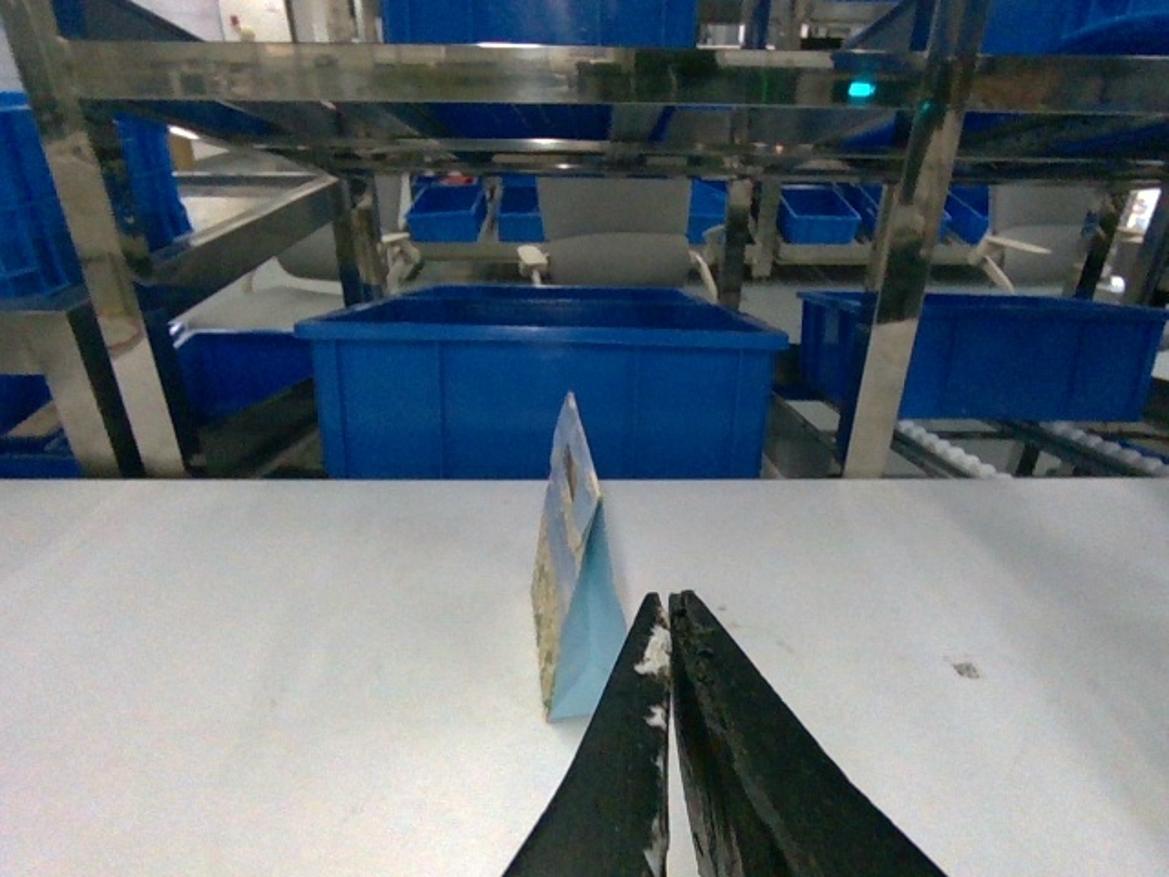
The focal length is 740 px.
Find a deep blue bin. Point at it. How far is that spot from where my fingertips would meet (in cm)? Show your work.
Where the fingertips would meet: at (665, 619), depth ≈ 10.0 cm
Deep blue bin: at (435, 388), depth ≈ 69.9 cm
Forward = object depth - fingertip depth = 69.9 - 10.0 = 59.9 cm
Right of the fingertips ≈ -16.6 cm
Down from the fingertips ≈ -8.4 cm
Straight-line distance = sqrt(forward^2 + right^2 + down^2) = sqrt(59.9^2 + (-16.6)^2 + (-8.4)^2) = 62.7 cm
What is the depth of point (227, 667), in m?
0.45
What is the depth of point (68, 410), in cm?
63.7
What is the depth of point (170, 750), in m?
0.40
